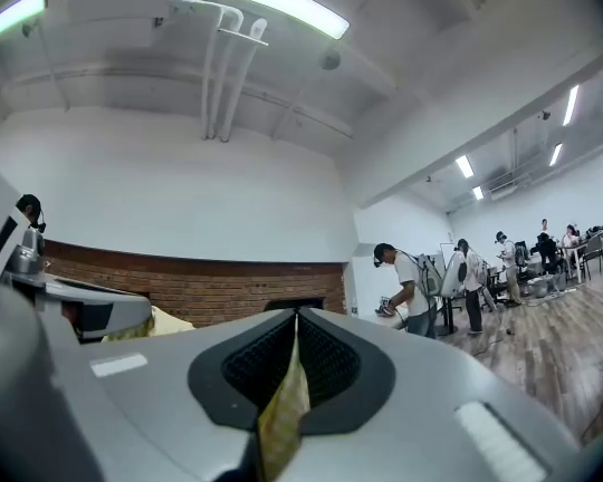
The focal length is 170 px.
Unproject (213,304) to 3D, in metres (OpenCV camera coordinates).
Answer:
(-0.813, 0.602, 1.434)

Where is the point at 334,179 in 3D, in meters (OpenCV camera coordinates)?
(0.508, -0.945, 2.439)

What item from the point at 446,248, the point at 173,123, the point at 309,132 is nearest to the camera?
the point at 173,123

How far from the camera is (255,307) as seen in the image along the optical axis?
161.6 centimetres

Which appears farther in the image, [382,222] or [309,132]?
[382,222]

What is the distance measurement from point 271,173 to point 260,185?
24.5cm

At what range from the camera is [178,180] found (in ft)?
4.46

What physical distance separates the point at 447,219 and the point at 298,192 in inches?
242.79

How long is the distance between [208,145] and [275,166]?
0.84 meters

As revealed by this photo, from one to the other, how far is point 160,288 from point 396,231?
11.820ft

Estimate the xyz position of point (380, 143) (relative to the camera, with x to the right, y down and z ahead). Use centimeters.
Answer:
(100.9, -122.4, 181.4)

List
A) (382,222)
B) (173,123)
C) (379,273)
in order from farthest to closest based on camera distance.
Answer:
1. (382,222)
2. (379,273)
3. (173,123)

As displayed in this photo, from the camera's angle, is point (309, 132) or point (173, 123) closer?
point (173, 123)

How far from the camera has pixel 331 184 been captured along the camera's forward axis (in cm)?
236.6

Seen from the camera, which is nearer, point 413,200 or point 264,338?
point 264,338

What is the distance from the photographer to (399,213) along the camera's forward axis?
320.5 centimetres

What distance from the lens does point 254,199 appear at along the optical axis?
5.646 ft

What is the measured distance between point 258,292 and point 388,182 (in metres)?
1.90

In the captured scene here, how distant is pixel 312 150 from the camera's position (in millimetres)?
2367

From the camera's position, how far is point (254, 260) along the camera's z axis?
1.59m

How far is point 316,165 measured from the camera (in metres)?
2.32

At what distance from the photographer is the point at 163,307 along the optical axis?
1.20m

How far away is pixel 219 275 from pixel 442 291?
2.03m
